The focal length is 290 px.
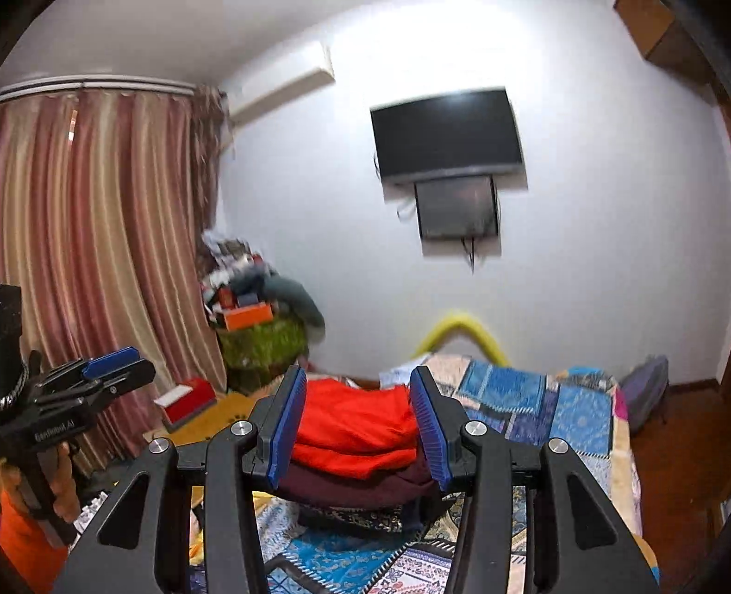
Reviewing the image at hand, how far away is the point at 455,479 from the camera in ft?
0.208

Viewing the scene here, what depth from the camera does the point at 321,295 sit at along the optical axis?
1.680 m

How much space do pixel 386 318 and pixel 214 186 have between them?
147.7 cm

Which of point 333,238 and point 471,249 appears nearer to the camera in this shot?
point 471,249

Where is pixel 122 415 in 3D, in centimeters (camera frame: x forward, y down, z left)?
(105.0, 65.6, 135.1)

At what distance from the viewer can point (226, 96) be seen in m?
1.542

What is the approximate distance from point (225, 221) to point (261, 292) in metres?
0.819

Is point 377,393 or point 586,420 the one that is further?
point 586,420

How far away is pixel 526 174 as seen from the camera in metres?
1.070

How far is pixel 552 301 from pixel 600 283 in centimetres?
28.0

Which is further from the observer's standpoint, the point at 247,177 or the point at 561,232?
the point at 247,177

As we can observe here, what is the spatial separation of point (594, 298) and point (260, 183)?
6.655 ft

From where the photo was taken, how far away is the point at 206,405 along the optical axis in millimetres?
1010

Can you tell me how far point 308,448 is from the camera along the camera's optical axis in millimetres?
332

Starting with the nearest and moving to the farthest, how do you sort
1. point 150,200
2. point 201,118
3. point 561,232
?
point 561,232
point 150,200
point 201,118

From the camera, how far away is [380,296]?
1.533 meters

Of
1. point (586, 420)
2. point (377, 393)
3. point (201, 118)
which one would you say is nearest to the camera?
point (377, 393)

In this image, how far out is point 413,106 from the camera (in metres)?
1.127

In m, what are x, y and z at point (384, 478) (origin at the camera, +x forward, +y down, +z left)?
(0.321, 0.239, -0.026)

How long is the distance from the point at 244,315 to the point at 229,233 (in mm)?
824

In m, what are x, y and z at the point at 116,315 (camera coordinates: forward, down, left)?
(1.076, 0.088, 1.310)

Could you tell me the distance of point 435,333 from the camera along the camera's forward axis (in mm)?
1425

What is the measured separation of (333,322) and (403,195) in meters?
0.838
